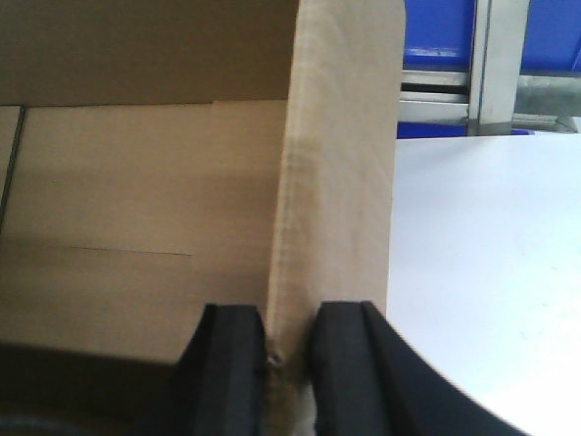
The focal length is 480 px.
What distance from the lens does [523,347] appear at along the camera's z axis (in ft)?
1.672

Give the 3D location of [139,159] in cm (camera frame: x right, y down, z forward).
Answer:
(-12.2, -4.8, 39.4)

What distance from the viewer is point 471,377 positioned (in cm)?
50.8

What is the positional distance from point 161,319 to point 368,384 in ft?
1.013

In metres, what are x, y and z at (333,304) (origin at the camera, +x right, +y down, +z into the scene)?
(0.009, 0.018, 0.105)

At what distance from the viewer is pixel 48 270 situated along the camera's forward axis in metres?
0.401

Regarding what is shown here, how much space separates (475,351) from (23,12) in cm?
49.5

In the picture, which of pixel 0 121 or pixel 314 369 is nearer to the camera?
pixel 314 369

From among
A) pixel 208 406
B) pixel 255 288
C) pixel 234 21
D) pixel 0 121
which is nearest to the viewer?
pixel 208 406

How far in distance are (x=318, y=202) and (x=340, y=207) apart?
21 millimetres

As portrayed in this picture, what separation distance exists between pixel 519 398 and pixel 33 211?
0.483 metres

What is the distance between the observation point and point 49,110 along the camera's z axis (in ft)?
1.417

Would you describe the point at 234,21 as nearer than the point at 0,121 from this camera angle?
Yes

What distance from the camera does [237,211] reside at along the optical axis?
1.203 ft

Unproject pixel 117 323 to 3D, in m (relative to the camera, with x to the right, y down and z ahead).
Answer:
(-0.131, 0.080, 0.374)

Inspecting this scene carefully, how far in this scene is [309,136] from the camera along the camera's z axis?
107 mm

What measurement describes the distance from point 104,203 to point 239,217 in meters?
0.118

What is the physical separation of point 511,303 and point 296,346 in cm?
49.8

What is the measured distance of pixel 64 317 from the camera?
1.270ft

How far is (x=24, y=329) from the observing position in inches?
15.53

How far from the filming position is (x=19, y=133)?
438mm

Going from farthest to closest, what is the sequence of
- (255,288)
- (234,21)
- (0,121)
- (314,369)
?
(0,121)
(255,288)
(234,21)
(314,369)

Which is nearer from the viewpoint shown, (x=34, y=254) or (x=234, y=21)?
(x=234, y=21)
